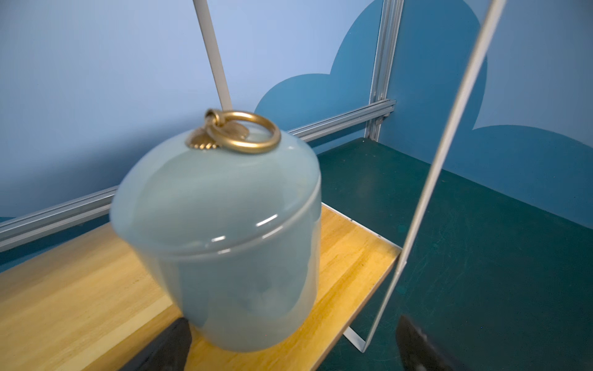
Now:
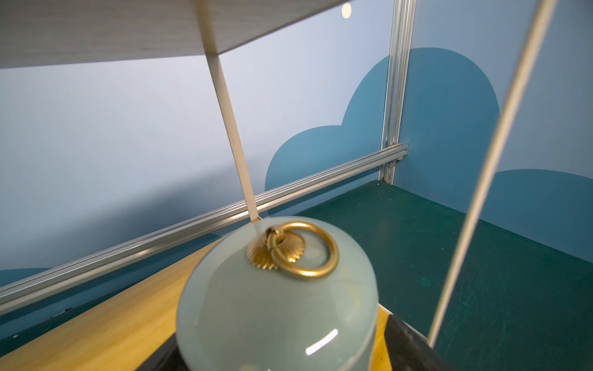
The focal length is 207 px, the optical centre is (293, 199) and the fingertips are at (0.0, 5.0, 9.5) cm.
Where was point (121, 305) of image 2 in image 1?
[105, 236]
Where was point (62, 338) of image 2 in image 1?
[45, 264]
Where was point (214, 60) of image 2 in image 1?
out of view
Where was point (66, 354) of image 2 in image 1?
[52, 277]
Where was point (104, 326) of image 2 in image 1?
[89, 253]
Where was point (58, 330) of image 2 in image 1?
[43, 256]
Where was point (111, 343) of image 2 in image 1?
[99, 266]
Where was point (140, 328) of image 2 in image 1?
[128, 253]
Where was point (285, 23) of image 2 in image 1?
out of view
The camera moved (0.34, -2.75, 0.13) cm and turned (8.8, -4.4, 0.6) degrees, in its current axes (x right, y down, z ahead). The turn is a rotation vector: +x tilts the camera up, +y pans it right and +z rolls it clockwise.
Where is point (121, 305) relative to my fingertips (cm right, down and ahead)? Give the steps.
Same point in image 1: (105, 236)
Lens distortion: small, but non-square pixels can throw off triangulation
Depth ≈ 17.4 cm
Right of the camera ≈ -14.4 cm
Down from the camera ≈ 8.3 cm
Offset = (right, down, depth) − fingertips = (-14.4, 8.3, 17.4) − (0.0, 5.0, 9.5) = (-14.4, 3.3, 7.9) cm
Between the fingers? no
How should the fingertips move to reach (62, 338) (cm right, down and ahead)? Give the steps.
Same point in image 1: (45, 264)
Lens distortion: small, but non-square pixels can throw off triangulation
Depth ≈ 15.6 cm
Right of the camera ≈ -17.5 cm
Down from the camera ≈ 9.8 cm
Offset = (right, down, depth) − fingertips = (-17.5, 9.8, 15.6) − (0.0, 5.0, 9.5) = (-17.5, 4.8, 6.1) cm
Between the fingers? no
